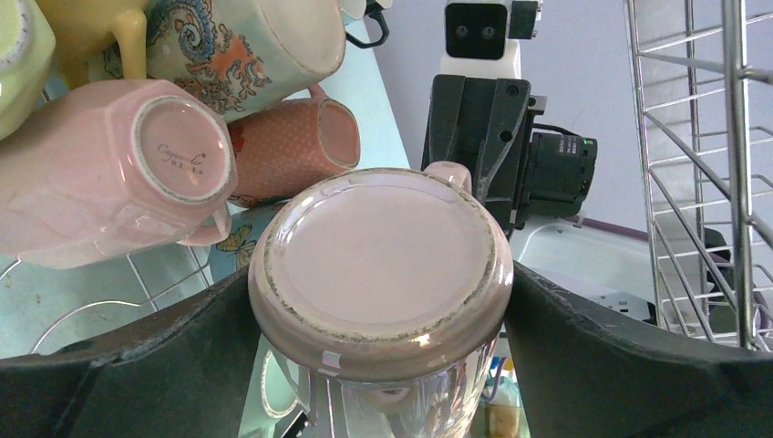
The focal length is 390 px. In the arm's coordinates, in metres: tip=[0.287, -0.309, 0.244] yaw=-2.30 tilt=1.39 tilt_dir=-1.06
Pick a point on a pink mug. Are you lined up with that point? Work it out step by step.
Pink mug: pixel (296, 140)
Where the gripper would land if lowered vertically: (83, 302)
Offset right in the picture: about 0.050 m
Offset up in the picture: about 0.106 m
Picture right, in the arm's axes = (cos(yaw), sin(yaw)) = (cos(-2.30), sin(-2.30)) = (-0.666, -0.746)
Picture up, in the arm's axes = (-sin(yaw), cos(yaw)) = (0.746, -0.666)
Move = offset right * picture right + offset up * picture up = 0.050 * (-0.666, -0.746) + 0.106 * (0.746, -0.666) = (0.046, -0.108) m
Target = tip + move = (0.287, -0.309) + (0.046, -0.108) = (0.333, -0.417) m
Distance to move = sqrt(0.046^2 + (-0.108)^2) = 0.117 m
Lined up (within 0.02 m)? 0.117 >= 0.02, so no
